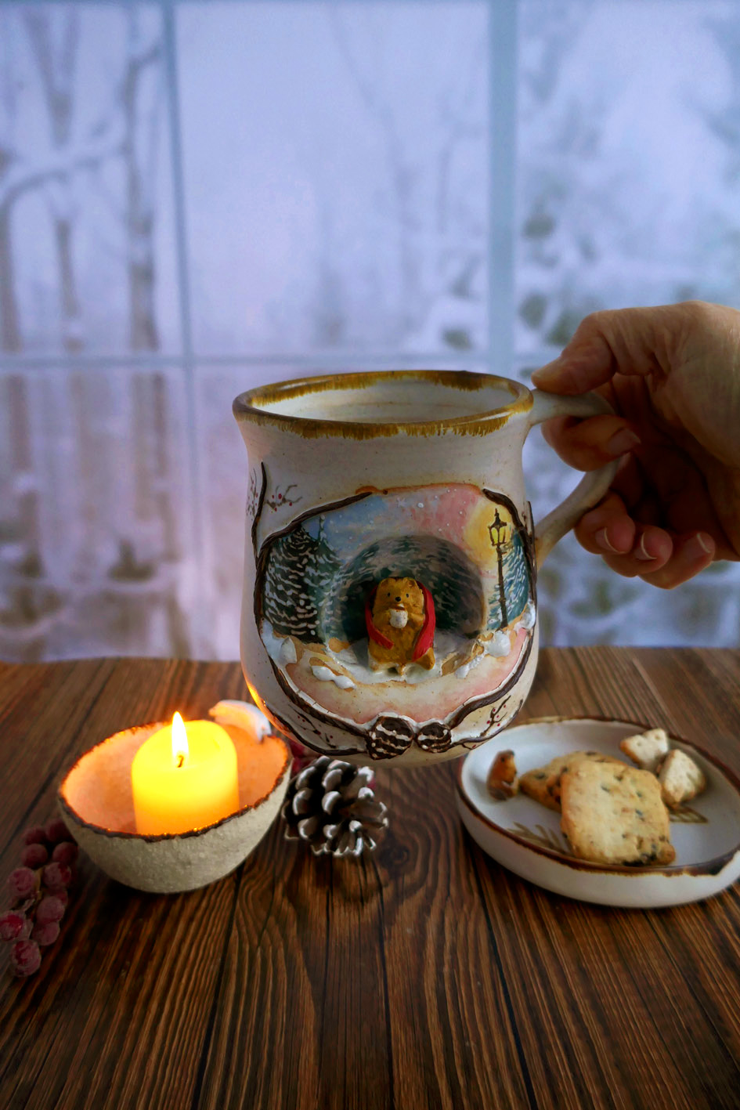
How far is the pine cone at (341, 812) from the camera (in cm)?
35.7
